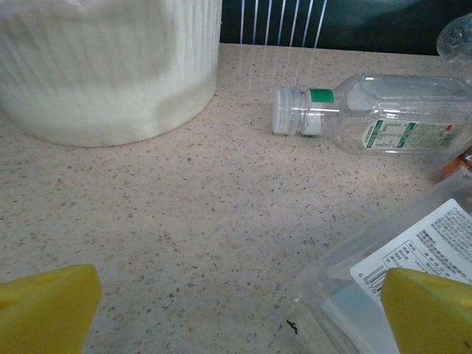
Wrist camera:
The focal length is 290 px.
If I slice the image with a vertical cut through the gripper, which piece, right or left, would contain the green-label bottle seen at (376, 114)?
right

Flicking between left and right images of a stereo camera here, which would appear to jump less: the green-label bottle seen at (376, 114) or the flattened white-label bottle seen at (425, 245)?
the green-label bottle

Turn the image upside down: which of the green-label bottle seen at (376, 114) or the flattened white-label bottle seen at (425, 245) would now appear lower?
the green-label bottle

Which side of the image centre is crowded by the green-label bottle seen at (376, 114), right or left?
right

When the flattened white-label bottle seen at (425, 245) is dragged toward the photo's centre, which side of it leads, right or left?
left

